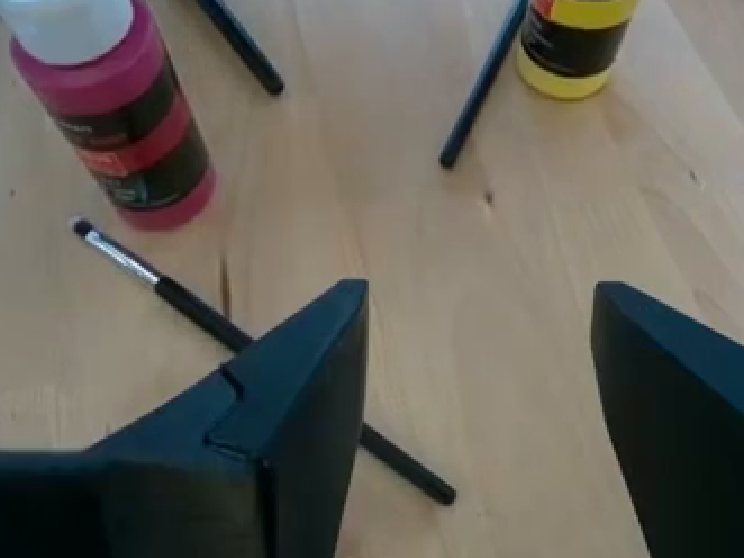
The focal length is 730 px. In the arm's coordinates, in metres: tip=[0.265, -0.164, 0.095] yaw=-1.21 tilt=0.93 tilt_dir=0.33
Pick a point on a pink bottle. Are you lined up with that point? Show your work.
Pink bottle: pixel (86, 50)
Going straight down, the gripper lands at: (436, 468)
Offset right in the image ≈ -0.083 m
Offset up in the image ≈ 0.071 m
Image right, in the arm's axes = (cos(yaw), sin(yaw)) = (cos(-1.21), sin(-1.21)) = (0.353, -0.936)
Image up, in the arm's axes = (-sin(yaw), cos(yaw)) = (0.936, 0.353)
Move = offset right × image right + offset up × image up = -0.083 × (0.353, -0.936) + 0.071 × (0.936, 0.353) = (0.037, 0.103) m
Goal = tip + move = (0.265, -0.164) + (0.037, 0.103) = (0.302, -0.061) m
Distance to move = √(0.037² + 0.103²) = 0.109 m
Lined up (within 0.02 m)? 0.109 ≥ 0.02, so no
